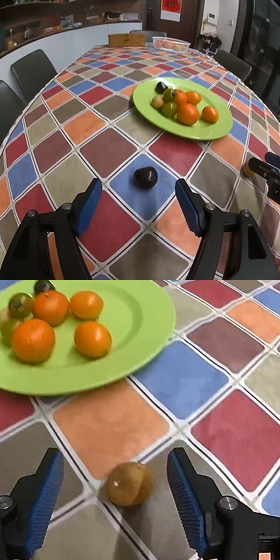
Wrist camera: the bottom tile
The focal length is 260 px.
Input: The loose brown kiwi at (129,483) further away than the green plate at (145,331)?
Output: No.
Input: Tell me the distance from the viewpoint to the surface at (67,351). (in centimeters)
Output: Roughly 22.1 cm from the viewpoint.
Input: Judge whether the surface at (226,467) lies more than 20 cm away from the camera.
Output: No.
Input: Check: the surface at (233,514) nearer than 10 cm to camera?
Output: Yes.
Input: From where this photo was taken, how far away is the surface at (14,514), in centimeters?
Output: That's 7.3 cm.
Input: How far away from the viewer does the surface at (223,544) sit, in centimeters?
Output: Around 6.9 cm.
